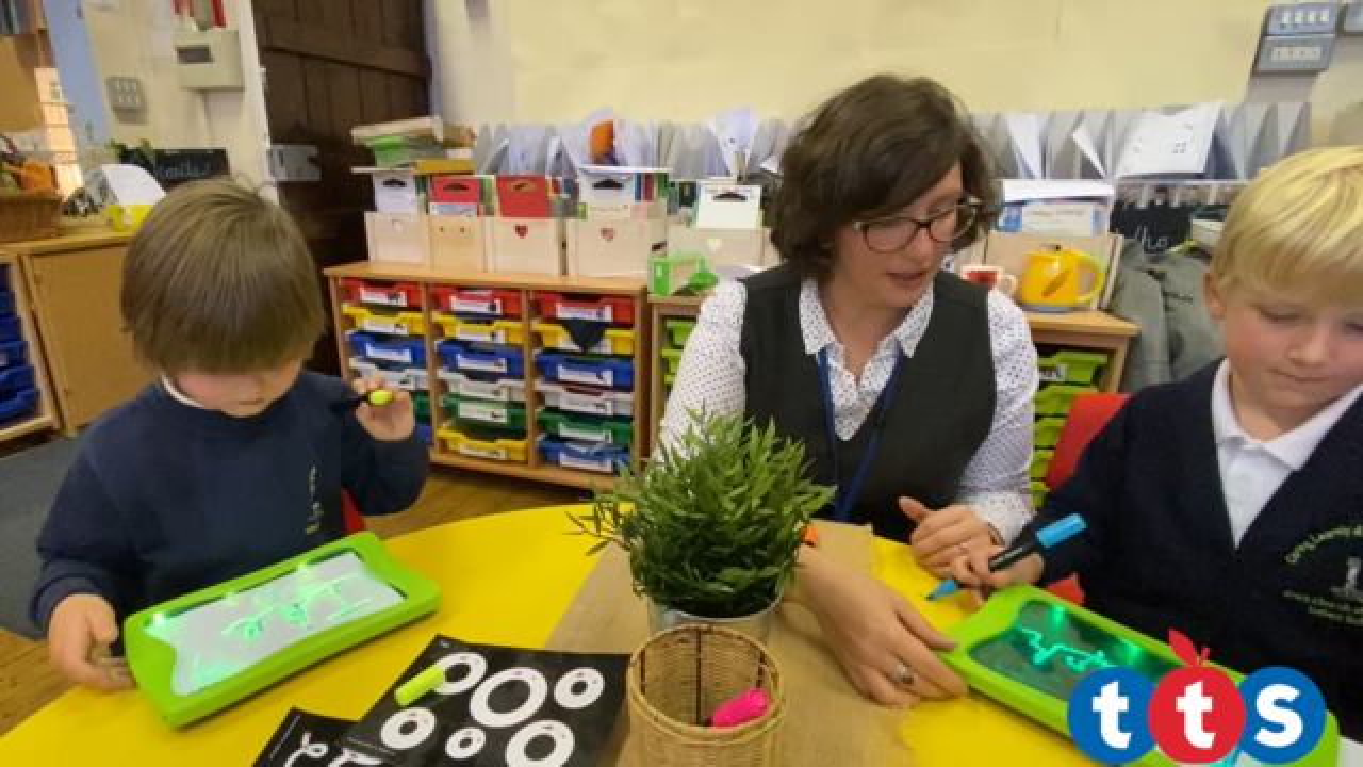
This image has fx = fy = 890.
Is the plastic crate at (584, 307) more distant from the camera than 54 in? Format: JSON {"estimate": true}
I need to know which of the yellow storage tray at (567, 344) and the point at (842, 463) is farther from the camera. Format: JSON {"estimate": "yellow storage tray at (567, 344)"}
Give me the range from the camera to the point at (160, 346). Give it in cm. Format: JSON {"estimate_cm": 120.9}
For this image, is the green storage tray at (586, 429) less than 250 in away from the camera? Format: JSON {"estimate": true}
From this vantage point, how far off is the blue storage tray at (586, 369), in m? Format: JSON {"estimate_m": 2.652}
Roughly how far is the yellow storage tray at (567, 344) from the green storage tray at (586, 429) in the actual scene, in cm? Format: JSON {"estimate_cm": 27.4}
